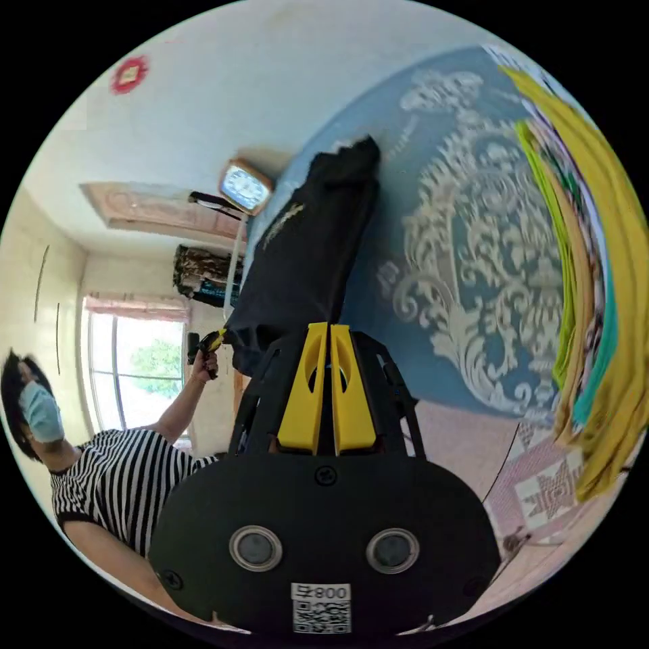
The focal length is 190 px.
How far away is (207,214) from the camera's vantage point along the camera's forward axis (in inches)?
60.44

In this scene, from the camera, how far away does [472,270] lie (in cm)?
19.5

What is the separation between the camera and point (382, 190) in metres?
0.332

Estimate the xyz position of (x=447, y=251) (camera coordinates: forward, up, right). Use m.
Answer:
(0.224, 0.110, 0.171)

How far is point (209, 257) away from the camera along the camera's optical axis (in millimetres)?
2227

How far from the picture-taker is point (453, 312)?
0.698 feet

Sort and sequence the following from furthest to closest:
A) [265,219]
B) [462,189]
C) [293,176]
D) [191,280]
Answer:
[191,280] → [265,219] → [293,176] → [462,189]

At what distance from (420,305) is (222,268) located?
2.727m

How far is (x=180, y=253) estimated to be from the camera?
2081 mm

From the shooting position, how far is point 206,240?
2.028 metres

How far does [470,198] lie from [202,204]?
188.3 cm

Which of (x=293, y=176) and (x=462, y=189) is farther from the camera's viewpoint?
(x=293, y=176)

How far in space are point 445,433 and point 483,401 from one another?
28.22 inches

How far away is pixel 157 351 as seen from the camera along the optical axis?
2698mm

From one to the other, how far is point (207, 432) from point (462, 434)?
4302mm

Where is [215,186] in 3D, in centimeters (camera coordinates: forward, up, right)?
(105.9, 110.3, -85.9)

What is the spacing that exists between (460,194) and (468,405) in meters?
0.303

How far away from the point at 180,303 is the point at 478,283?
377.5 centimetres

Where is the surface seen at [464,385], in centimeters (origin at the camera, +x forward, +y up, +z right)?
(19.3, -6.8, 16.9)

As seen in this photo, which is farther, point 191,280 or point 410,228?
point 191,280

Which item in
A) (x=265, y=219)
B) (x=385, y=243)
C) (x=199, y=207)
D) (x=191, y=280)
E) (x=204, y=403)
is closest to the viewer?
(x=385, y=243)

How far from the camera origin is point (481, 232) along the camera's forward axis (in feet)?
0.598

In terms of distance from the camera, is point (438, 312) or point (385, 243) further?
point (385, 243)
